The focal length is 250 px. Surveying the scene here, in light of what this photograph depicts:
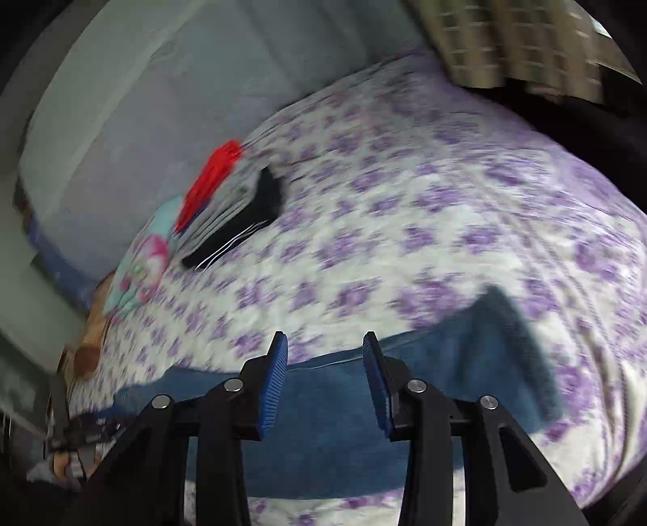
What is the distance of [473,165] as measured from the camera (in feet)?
0.968

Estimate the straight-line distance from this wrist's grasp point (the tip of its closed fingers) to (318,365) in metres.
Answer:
0.117

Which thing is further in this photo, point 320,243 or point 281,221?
point 281,221

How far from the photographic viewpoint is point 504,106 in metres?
0.313

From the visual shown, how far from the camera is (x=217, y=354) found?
323 mm

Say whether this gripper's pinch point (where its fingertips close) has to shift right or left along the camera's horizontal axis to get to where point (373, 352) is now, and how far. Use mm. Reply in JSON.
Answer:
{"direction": "right", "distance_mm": 19}

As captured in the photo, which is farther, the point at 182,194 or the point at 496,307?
the point at 182,194

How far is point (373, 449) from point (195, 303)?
0.437m

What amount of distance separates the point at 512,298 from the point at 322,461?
212 millimetres

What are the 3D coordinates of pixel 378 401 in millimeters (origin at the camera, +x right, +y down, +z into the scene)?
(19, 45, 80)

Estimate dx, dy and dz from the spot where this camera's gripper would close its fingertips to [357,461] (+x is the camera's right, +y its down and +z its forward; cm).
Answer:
(2.5, 10.8, 2.5)

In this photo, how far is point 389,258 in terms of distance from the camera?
0.274 metres

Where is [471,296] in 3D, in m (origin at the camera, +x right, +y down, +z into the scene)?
(0.131, 0.019, 0.194)

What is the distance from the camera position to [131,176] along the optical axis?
0.731 meters

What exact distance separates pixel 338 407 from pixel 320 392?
25 millimetres

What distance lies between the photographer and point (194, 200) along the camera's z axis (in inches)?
18.88

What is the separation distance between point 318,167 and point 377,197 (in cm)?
25.7

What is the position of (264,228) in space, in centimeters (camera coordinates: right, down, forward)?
(-12.4, -9.8, 49.9)

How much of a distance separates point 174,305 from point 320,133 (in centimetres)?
56.8

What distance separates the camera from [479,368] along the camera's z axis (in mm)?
154

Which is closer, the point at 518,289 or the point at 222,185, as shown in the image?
the point at 518,289

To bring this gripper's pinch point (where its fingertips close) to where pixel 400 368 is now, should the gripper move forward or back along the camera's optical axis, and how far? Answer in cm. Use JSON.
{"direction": "back", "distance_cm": 4.2}

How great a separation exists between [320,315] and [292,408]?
4.20 inches

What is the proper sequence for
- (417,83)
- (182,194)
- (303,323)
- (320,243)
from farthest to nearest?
(182,194) → (417,83) → (320,243) → (303,323)

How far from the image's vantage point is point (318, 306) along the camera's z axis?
0.287 meters

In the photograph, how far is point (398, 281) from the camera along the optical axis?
24.8 cm

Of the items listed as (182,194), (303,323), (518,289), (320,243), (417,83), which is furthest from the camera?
(182,194)
